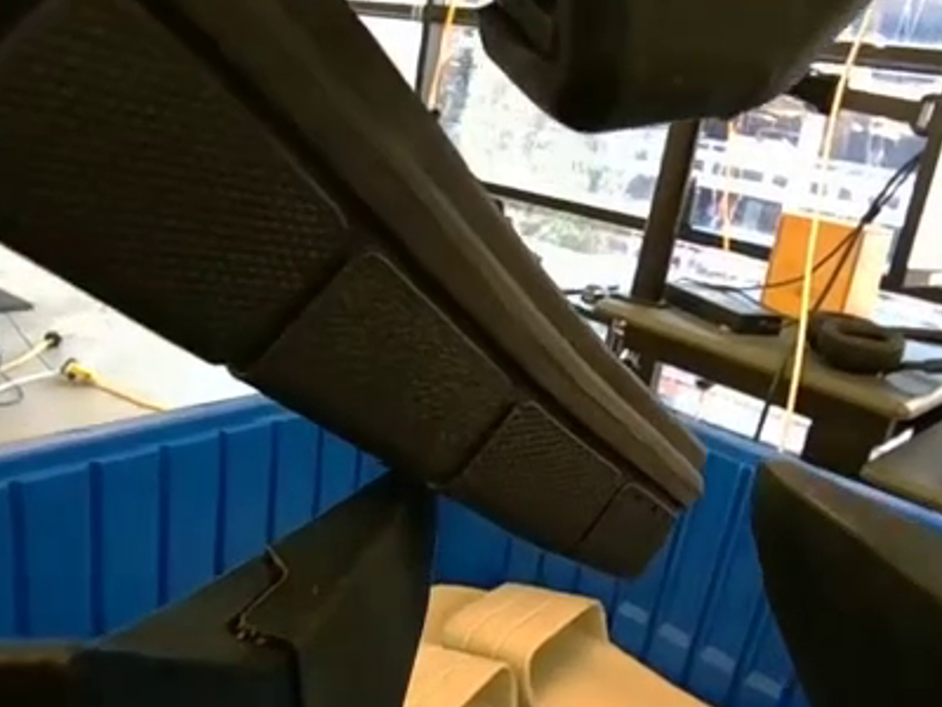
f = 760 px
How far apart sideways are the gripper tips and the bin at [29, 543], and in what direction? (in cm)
Left 21.6 cm
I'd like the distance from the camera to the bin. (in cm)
31.3 cm
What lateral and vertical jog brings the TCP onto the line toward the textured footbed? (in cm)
Left 4.1 cm, up 5.5 cm
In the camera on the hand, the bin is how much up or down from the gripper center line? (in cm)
Down 12.1 cm
